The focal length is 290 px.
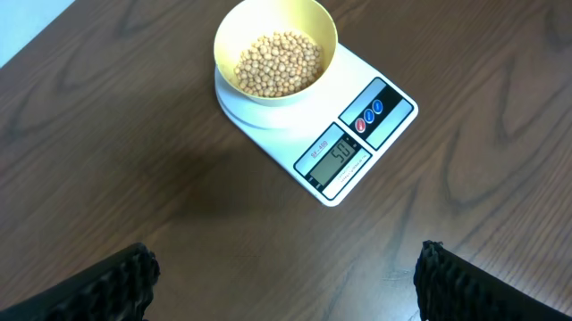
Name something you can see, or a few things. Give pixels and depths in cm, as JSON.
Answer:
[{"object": "scale", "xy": [392, 112], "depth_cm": 31.8}, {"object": "bowl", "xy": [274, 40], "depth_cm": 32.1}]

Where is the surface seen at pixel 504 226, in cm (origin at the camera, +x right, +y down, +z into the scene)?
(22.1, 6.8, 29.3)

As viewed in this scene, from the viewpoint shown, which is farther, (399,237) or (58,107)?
(58,107)

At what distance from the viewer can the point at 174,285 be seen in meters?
0.308

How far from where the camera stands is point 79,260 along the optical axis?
1.066 feet

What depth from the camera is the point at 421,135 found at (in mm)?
325

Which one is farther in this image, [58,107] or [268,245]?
[58,107]

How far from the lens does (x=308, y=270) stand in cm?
29.9

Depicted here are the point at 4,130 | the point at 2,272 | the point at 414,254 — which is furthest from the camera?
the point at 4,130

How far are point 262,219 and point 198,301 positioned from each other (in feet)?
0.350

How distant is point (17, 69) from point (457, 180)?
1.932ft

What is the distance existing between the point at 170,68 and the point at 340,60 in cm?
22.0

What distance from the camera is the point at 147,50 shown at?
0.391 meters

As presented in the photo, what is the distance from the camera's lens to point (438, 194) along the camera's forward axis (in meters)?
0.307

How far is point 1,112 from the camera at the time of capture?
15.25 inches

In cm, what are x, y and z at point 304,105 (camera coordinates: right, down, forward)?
(1.7, -5.7, 30.3)

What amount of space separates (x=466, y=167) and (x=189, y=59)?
0.359 meters

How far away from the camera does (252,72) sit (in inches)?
12.12
